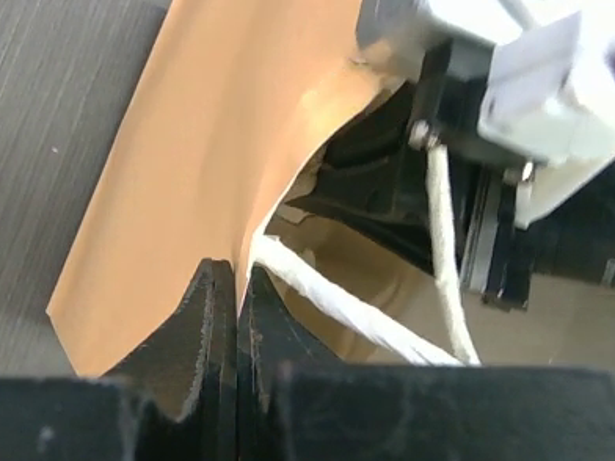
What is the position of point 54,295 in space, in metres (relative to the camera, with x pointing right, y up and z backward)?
(-0.143, -0.037, -0.337)

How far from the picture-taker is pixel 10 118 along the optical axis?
1.113 feet

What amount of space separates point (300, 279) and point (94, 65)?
0.959ft

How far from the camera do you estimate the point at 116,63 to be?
0.367 m

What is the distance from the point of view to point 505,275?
15.5 centimetres

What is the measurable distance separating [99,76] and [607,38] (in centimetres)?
33.2

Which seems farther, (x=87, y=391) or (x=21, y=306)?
(x=21, y=306)

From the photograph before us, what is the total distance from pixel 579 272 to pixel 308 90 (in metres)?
0.097

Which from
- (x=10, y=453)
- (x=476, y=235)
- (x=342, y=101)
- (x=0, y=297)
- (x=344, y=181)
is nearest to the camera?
(x=10, y=453)

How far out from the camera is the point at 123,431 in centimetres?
3.3

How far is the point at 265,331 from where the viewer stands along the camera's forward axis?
98 mm

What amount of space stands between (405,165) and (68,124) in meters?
0.264

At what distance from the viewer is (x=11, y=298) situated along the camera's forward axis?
1.114 ft

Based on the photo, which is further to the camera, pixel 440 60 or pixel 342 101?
pixel 342 101

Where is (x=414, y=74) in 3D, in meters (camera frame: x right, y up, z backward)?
(0.020, 0.030, -0.118)

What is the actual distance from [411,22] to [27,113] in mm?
305

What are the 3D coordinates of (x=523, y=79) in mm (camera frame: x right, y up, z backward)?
(31, 22, -90)

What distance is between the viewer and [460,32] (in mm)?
97

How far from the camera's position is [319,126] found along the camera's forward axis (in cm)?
12.3

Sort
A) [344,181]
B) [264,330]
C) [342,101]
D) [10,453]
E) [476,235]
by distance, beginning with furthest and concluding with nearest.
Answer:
[344,181] > [476,235] > [342,101] > [264,330] > [10,453]

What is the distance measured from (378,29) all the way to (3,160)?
0.293 m

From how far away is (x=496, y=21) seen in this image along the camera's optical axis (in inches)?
3.80

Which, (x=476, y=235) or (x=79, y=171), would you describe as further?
(x=79, y=171)
